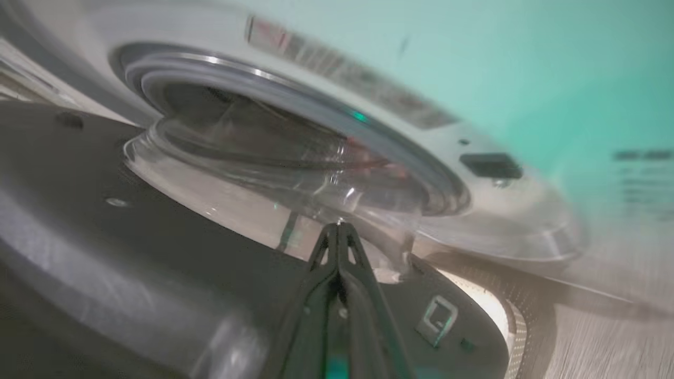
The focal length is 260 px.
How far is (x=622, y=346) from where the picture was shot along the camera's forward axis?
0.377m

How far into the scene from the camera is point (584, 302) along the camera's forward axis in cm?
43.3

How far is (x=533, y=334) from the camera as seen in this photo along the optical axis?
0.472m

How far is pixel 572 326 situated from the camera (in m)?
0.434

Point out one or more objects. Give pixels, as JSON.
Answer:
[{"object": "washing machine door", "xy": [105, 236]}]
